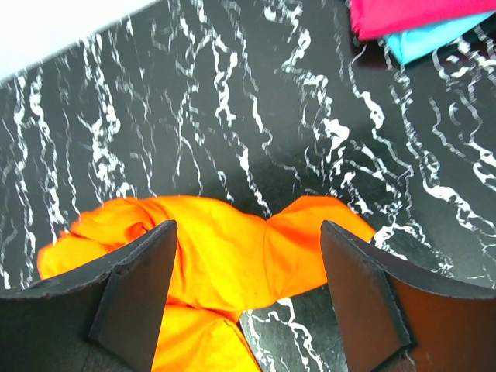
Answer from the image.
Is the orange cloth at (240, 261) on the gripper's right or left side?
Left.

Checking: how far is the orange cloth from my camera right now? No need to be exact.
36 centimeters.

